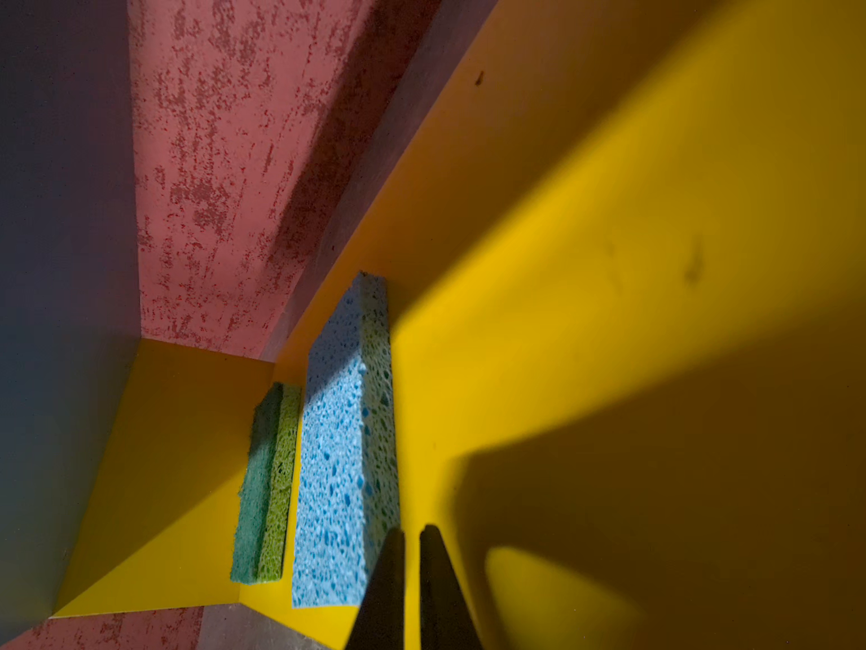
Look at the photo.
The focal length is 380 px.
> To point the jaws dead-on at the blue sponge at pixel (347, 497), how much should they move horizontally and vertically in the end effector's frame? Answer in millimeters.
18 mm to the left / 20 mm down
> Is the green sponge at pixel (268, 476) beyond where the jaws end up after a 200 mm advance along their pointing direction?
no
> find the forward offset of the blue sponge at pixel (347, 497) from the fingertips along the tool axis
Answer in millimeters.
32 mm
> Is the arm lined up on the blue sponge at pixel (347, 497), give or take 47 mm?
yes
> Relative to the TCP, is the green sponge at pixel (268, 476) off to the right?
no
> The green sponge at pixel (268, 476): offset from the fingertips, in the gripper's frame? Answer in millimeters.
84 mm to the left / 99 mm down / 116 mm forward
